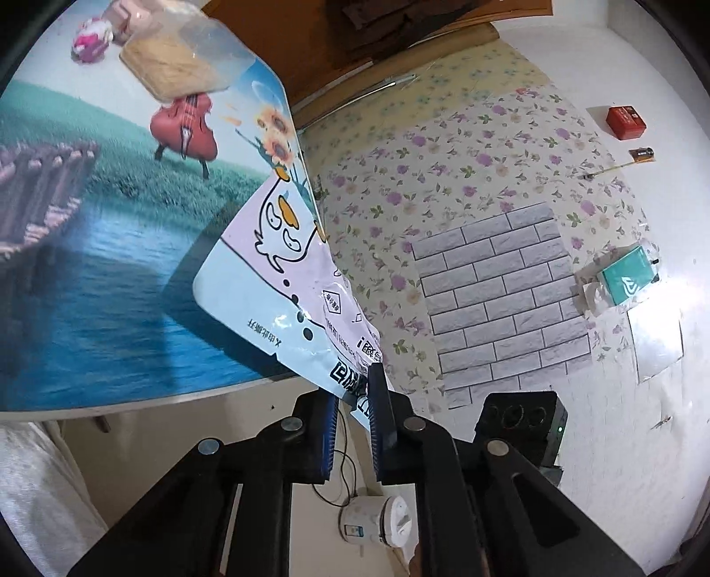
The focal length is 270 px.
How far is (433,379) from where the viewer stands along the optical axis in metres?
0.988

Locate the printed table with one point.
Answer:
[89, 248]

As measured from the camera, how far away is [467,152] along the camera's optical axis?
958mm

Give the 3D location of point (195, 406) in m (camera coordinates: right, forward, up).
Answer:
(-0.389, 0.550, -0.257)

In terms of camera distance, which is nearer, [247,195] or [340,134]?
[247,195]

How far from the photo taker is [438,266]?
1002 mm

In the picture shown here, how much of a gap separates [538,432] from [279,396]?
2.614 feet

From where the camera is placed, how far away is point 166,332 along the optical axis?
2.82 inches

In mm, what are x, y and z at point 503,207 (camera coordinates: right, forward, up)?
(570, 888, 361)

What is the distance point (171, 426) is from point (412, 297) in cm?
91.3

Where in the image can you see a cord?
[350, 470]

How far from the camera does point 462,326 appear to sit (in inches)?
37.32

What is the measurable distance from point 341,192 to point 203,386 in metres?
1.269

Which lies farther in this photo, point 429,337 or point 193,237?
point 429,337

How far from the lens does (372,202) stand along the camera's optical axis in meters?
1.149

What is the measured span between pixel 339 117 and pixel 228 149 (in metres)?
1.472

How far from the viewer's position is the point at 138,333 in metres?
0.062

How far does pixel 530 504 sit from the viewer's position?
4.4 cm

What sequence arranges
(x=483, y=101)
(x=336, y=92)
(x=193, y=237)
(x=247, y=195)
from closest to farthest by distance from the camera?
1. (x=193, y=237)
2. (x=247, y=195)
3. (x=483, y=101)
4. (x=336, y=92)
